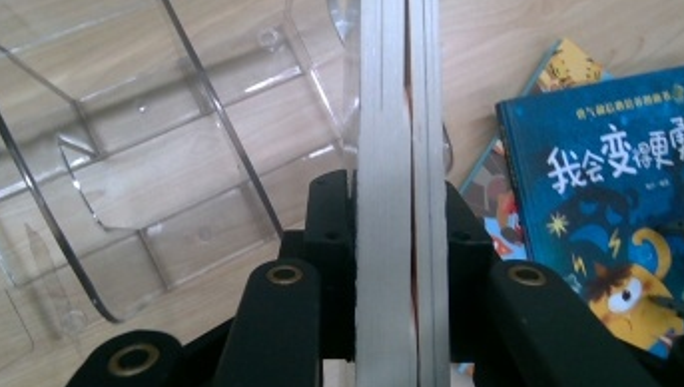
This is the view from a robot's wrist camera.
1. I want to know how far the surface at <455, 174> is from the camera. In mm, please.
346 mm
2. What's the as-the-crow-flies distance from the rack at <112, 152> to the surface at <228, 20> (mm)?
125 mm
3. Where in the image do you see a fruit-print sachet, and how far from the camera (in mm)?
I'd need a view that shows the fruit-print sachet, and this one doesn't.
